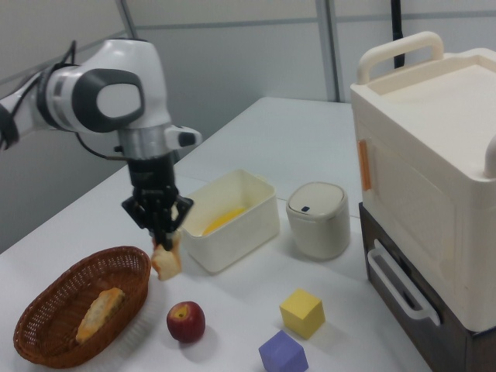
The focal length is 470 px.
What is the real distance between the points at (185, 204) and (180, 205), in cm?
0.9
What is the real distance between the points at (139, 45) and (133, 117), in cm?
10.9
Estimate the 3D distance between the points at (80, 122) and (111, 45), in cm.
13.3
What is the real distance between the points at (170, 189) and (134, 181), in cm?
6.0
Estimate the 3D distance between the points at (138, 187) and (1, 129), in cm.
22.0
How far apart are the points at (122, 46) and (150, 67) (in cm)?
5.0
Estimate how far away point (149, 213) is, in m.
0.815
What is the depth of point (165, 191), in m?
0.797
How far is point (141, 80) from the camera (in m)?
0.715
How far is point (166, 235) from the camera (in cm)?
83.2
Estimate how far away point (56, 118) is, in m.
0.690
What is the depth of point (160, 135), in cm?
75.4
